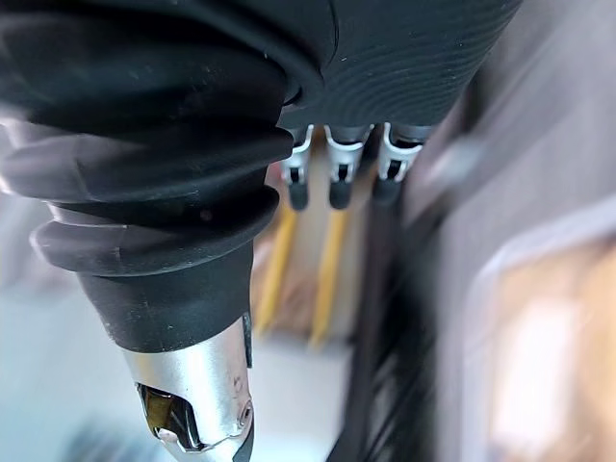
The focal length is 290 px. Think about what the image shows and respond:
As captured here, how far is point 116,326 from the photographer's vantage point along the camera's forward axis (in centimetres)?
7.3

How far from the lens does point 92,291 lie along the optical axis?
0.222ft

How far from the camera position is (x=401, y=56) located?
6.2 cm

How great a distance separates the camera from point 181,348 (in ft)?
0.258

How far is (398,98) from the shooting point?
0.256 feet

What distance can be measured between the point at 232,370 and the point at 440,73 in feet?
0.330

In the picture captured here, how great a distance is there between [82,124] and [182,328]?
51 mm

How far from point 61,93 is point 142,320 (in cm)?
5.2

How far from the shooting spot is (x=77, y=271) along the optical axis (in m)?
0.061

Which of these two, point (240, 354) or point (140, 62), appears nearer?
point (140, 62)

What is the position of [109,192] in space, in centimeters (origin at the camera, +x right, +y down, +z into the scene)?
(-3.1, -0.8, 4.7)

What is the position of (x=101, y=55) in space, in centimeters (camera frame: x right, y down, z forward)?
(-2.5, -2.4, 3.6)

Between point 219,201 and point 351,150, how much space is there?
0.114m

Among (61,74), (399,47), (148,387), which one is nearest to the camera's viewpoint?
(61,74)

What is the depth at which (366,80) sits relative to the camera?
0.223 ft

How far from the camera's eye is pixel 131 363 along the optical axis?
0.269 feet

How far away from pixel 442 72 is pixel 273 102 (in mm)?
44

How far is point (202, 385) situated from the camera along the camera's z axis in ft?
0.282

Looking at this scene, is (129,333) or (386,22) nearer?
(386,22)

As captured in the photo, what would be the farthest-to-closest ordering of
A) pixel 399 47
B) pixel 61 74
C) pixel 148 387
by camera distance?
pixel 148 387 > pixel 399 47 > pixel 61 74

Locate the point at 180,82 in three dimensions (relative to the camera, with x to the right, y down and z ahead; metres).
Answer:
(-0.018, -0.024, 0.043)

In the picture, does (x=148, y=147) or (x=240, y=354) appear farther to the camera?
(x=240, y=354)
